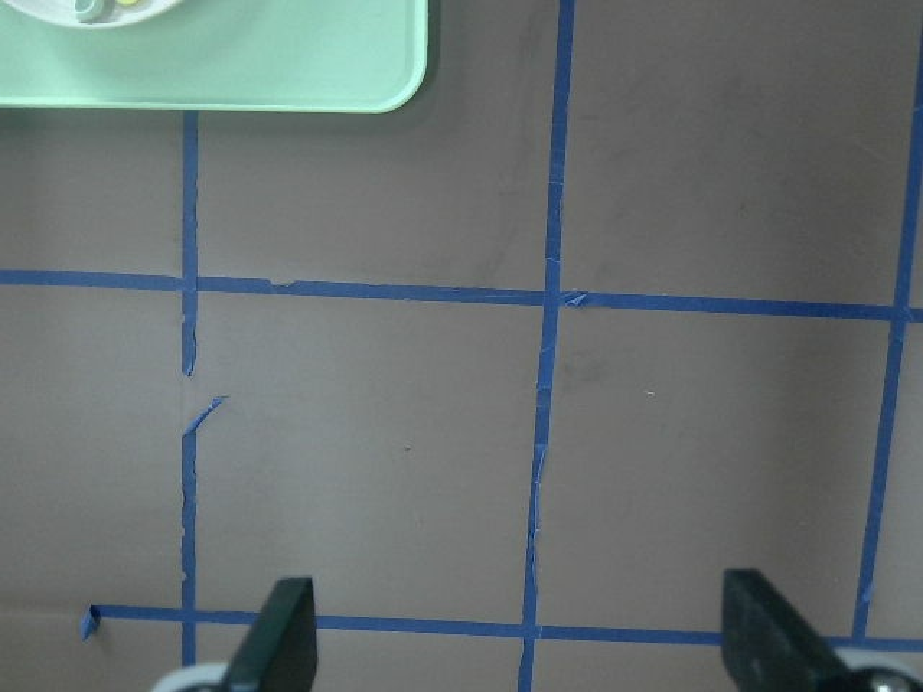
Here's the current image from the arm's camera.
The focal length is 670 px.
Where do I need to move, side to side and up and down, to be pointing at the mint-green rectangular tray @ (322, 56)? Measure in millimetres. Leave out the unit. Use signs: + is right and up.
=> (-106, 216)
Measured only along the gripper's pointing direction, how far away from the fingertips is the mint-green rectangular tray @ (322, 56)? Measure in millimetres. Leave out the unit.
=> 294
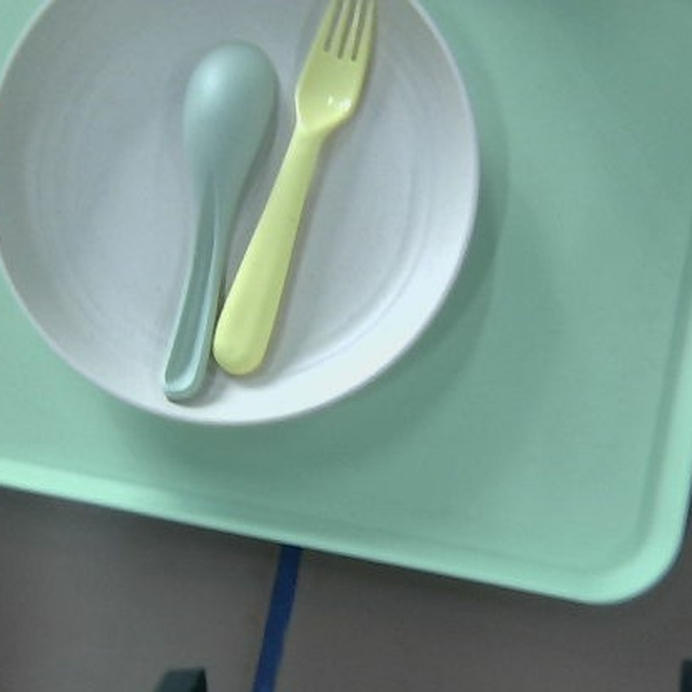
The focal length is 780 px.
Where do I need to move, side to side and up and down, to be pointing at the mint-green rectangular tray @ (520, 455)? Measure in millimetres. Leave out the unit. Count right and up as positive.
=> (46, 18)
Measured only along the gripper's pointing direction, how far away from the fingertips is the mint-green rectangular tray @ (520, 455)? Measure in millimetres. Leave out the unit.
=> 172
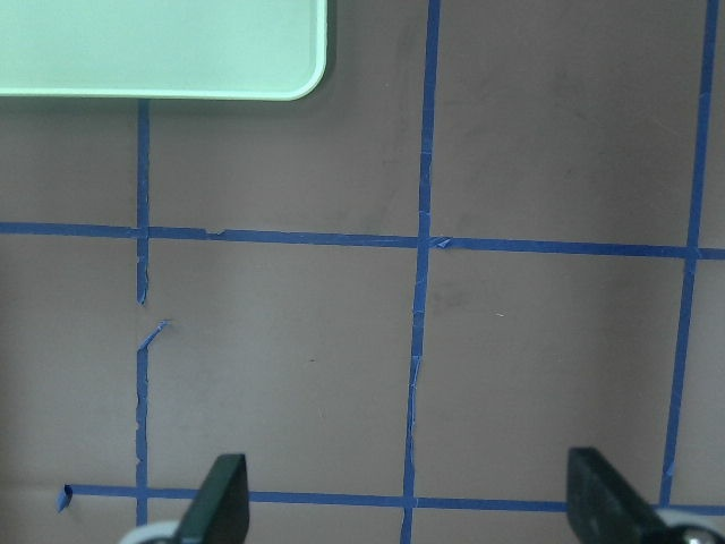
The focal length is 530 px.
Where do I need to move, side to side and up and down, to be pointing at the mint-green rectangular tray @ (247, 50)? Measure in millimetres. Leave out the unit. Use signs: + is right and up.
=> (-113, 214)
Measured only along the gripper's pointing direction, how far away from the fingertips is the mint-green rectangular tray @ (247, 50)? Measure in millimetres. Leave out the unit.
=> 302
